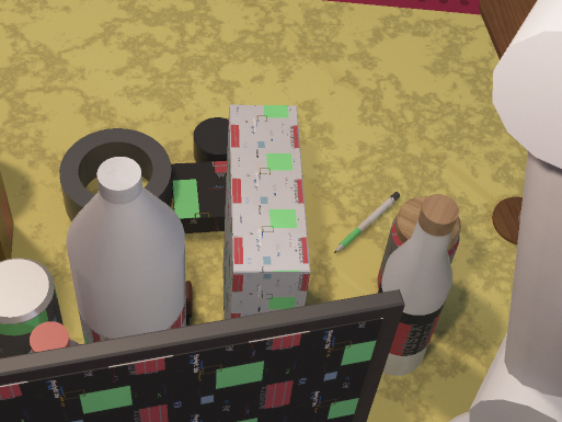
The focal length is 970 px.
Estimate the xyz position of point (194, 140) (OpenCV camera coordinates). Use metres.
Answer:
(-0.094, -0.076, 1.056)

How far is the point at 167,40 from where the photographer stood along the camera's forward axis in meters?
1.191

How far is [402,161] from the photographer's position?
1.100 meters

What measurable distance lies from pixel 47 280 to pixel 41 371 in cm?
45.6

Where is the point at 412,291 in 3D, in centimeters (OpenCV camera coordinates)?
(11.2, 6.8, 82.2)

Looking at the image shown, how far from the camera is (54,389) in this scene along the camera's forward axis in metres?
0.403

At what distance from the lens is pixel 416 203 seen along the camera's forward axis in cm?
91.7

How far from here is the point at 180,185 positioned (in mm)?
1023

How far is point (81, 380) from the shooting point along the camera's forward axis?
402 mm

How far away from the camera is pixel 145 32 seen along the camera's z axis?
3.924 feet

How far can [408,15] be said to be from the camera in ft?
4.096

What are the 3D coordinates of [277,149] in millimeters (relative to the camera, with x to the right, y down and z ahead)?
(-3, -49, 775)

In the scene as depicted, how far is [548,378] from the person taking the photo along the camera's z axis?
2.151ft
